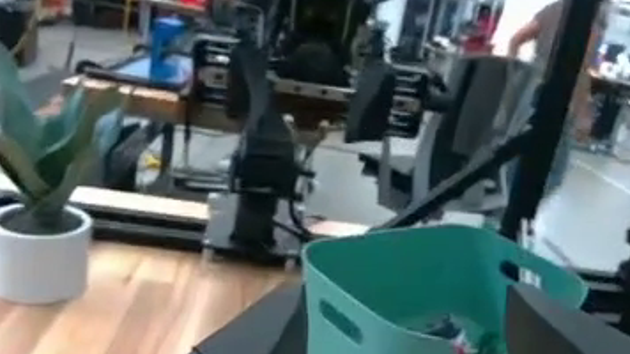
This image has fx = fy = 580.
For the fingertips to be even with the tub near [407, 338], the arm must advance 28.8 cm.
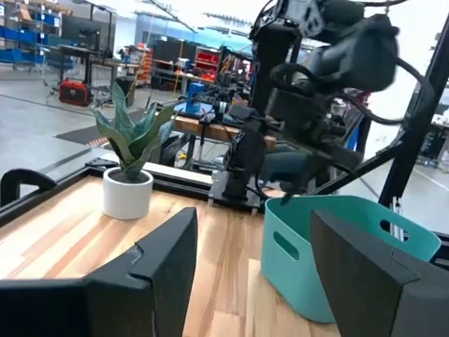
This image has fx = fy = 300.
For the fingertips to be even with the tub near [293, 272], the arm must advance 26.2 cm.
